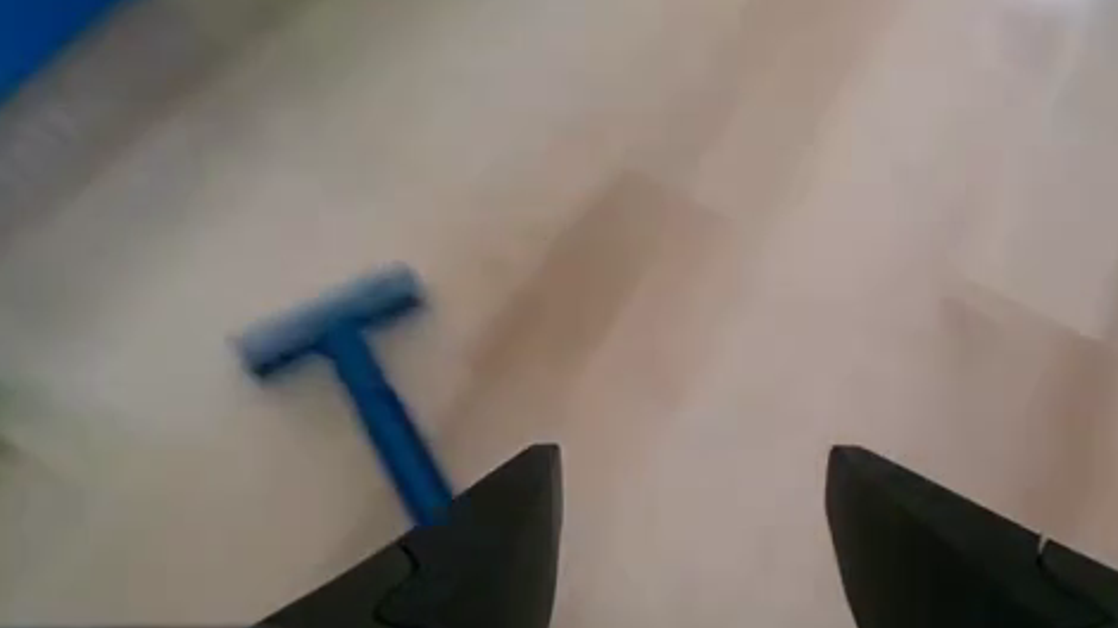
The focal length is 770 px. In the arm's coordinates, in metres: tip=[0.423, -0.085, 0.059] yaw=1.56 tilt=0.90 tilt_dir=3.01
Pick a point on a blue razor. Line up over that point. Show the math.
Blue razor: at (377, 403)
Spot straight below the gripper: (636, 593)
Offset right in the image ~ -0.056 m
Offset up in the image ~ 0.032 m
Image right, in the arm's axes = (cos(yaw), sin(yaw)) = (cos(1.56), sin(1.56)) = (0.011, 1.000)
Image up, in the arm's axes = (-sin(yaw), cos(yaw)) = (-1.000, 0.011)
Move = offset right * image right + offset up * image up = -0.056 * (0.011, 1.000) + 0.032 * (-1.000, 0.011) = (-0.033, -0.056) m
Goal = tip + move = (0.423, -0.085) + (-0.033, -0.056) = (0.390, -0.141) m
Distance to move = sqrt((-0.033)**2 + (-0.056)**2) = 0.065 m
Lined up to begin with (within 0.02 m)? 0.065 >= 0.02, so no
